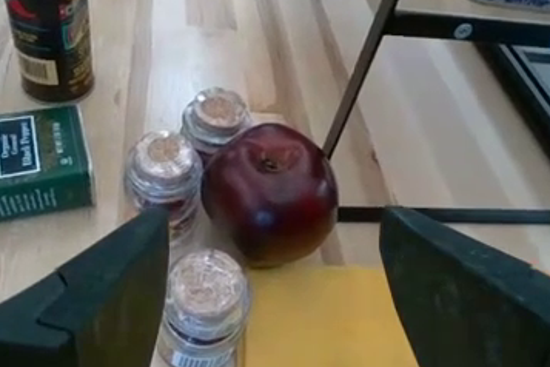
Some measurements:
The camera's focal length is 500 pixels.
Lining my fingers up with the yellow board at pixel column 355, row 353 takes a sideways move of 5.2cm to the right.
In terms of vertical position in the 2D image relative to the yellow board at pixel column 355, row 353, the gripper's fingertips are further up.
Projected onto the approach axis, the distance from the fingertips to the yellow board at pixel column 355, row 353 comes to 10.0cm.
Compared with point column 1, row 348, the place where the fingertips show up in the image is higher.
